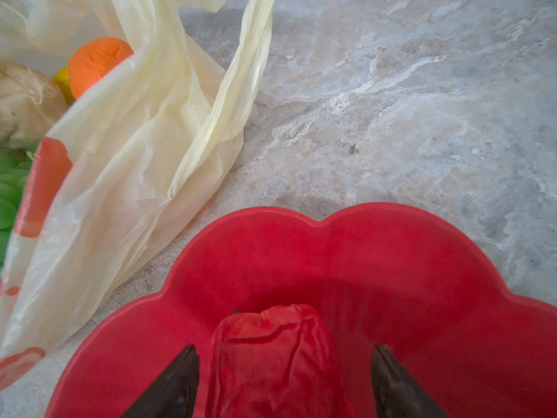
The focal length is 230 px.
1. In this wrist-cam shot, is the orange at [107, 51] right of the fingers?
Nope
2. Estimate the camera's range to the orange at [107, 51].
~186 millimeters
